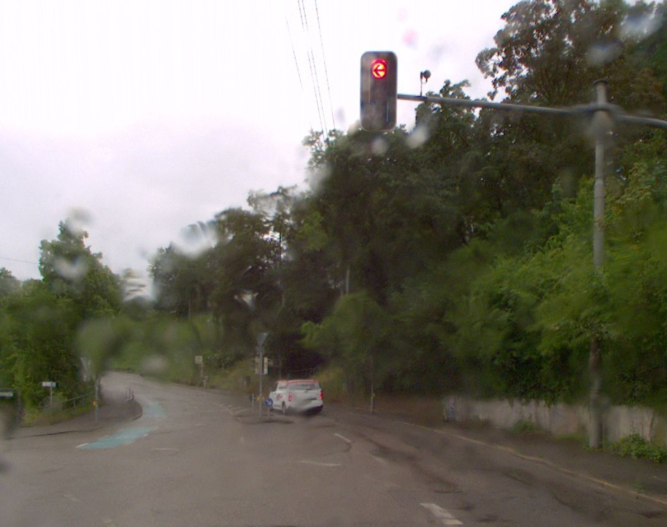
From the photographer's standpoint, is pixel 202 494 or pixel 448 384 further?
pixel 448 384

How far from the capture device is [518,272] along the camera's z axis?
19.6m

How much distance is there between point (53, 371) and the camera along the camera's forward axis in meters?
33.6

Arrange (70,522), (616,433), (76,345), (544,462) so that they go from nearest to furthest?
1. (70,522)
2. (544,462)
3. (616,433)
4. (76,345)

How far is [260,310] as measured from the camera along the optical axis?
5349cm

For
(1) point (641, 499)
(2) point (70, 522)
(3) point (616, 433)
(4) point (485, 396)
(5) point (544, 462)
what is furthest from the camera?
(4) point (485, 396)

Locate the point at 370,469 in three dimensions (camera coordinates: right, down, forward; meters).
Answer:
(0.76, 4.25, 12.43)

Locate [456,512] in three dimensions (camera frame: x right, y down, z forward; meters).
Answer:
(1.69, 3.33, 7.94)

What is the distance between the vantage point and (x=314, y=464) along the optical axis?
43.7 feet

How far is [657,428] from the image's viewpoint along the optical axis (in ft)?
42.7

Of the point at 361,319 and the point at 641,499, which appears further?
the point at 361,319

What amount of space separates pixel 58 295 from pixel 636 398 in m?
33.9

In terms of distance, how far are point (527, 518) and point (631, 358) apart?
740 centimetres

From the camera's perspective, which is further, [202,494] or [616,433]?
[616,433]

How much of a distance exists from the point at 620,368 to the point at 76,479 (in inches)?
493

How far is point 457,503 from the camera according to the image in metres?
8.62

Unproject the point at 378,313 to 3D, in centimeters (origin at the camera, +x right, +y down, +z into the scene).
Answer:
(281, 316, 3857)

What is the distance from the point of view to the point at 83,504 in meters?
9.14

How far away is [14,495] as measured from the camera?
10.3m

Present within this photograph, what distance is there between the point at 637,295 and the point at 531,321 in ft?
25.0

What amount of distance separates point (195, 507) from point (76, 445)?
13.2m

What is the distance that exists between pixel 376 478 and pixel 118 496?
456 centimetres

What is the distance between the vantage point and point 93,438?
22862 mm
